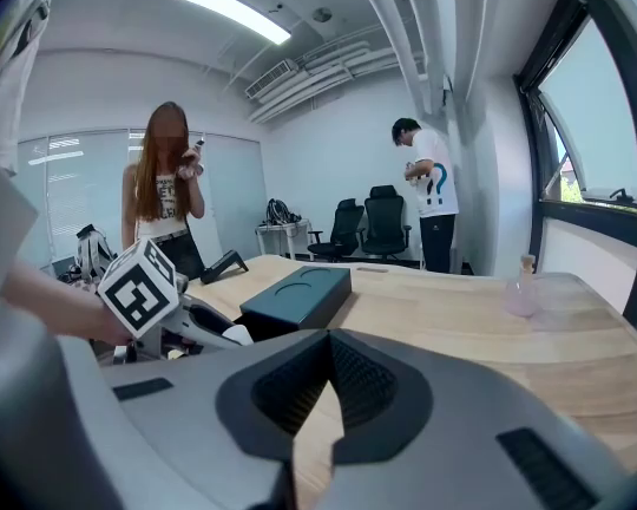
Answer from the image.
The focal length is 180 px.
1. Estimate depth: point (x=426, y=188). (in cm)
118.3 centimeters.
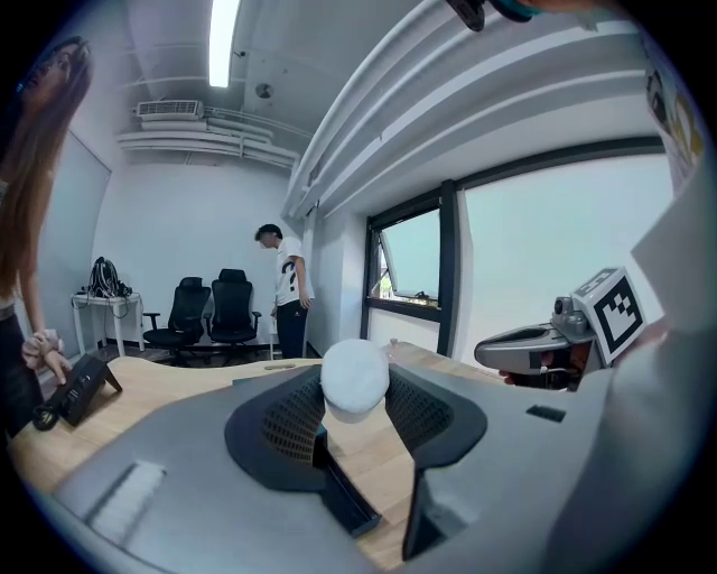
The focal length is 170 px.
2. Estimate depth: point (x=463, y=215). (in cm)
99.8 centimeters.
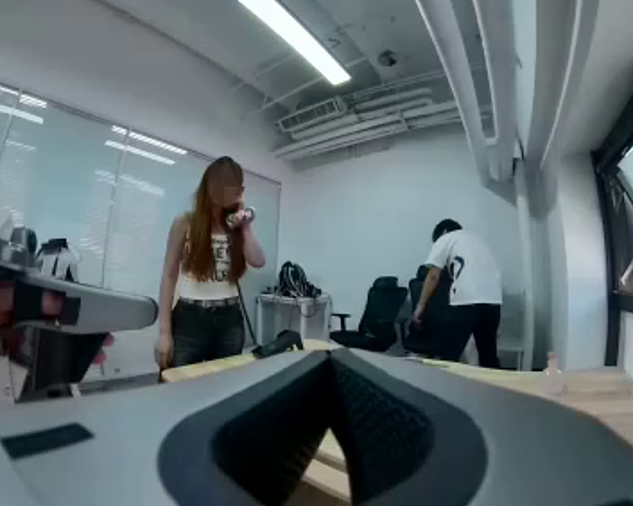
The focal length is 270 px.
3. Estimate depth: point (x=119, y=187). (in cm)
233.5 centimeters.
